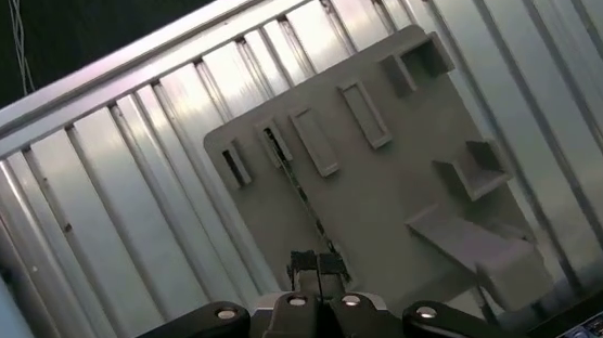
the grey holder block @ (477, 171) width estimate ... 1.9 in
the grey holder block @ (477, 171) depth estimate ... 13.8 in
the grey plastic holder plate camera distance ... 13.6 in
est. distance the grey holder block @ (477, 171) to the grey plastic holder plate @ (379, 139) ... 3.4 in
